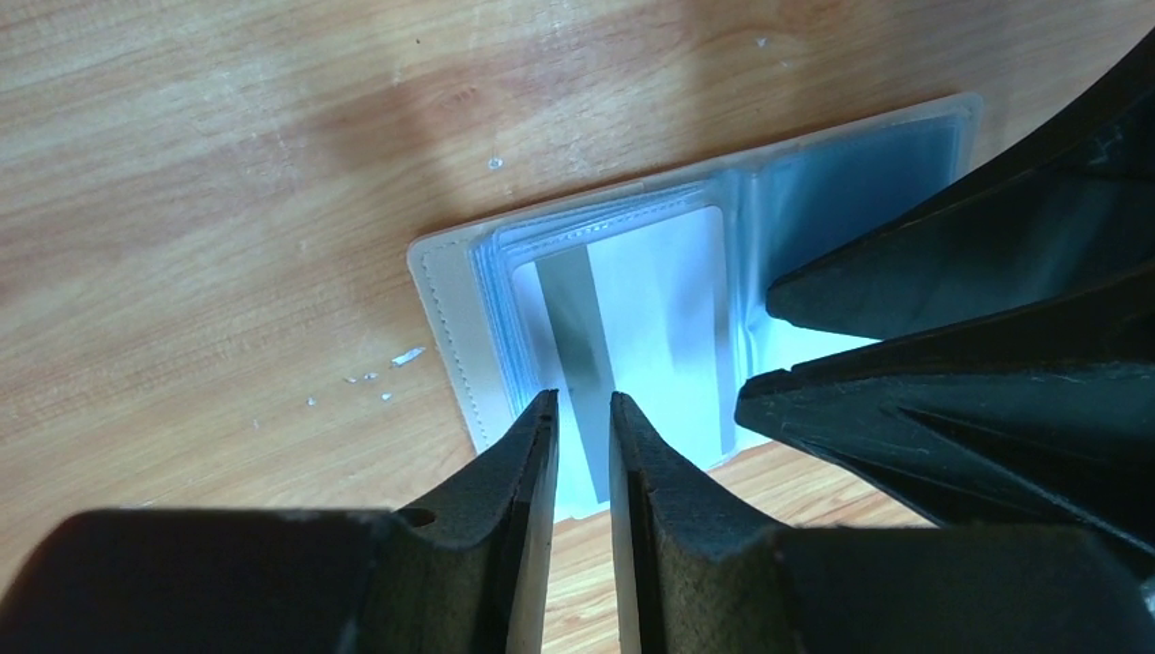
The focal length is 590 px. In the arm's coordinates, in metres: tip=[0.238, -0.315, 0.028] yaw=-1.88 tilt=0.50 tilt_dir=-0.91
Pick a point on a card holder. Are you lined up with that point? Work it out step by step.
Card holder: pixel (591, 292)
Where the gripper would land: (568, 375)
Gap right in the picture ~ 0.006 m
Gap up in the picture ~ 0.025 m
Picture right, in the arm's axes = (cos(yaw), sin(yaw)) = (cos(-1.88), sin(-1.88)) = (-0.304, -0.953)
Picture up, in the arm's axes = (-sin(yaw), cos(yaw)) = (0.953, -0.304)
Move = gap right * picture right + gap up * picture up = 0.006 * (-0.304, -0.953) + 0.025 * (0.953, -0.304) = (0.022, -0.013) m
Target = tip + move = (0.238, -0.315) + (0.022, -0.013) = (0.260, -0.328) m
Distance to move = sqrt(0.022**2 + (-0.013)**2) = 0.026 m
Lined up (within 0.02 m)? 0.026 >= 0.02, so no
